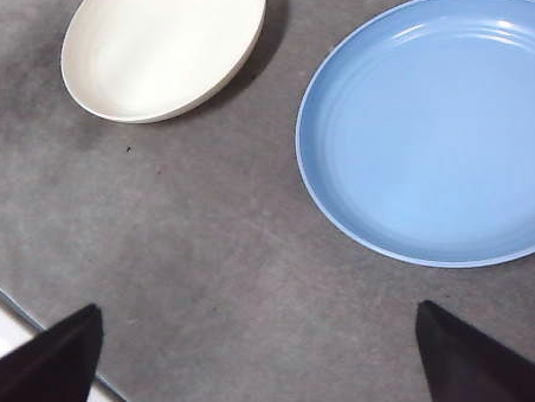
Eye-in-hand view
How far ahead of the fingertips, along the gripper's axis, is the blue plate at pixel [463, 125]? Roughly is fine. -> About 10 inches, forward only.
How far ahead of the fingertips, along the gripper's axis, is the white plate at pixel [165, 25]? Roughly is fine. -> About 16 inches, forward only.
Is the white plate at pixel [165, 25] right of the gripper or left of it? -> The white plate at pixel [165, 25]? left.
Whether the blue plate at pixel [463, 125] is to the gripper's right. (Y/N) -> Y
